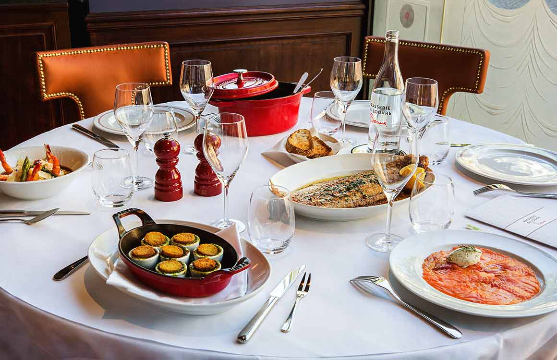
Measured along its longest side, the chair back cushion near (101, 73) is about 0.39 meters.
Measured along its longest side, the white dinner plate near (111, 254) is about 0.28 meters.
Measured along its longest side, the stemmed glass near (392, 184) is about 0.24 meters.
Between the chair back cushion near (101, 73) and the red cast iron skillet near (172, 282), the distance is 1.41 meters.
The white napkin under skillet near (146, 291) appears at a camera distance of 1.26 meters.
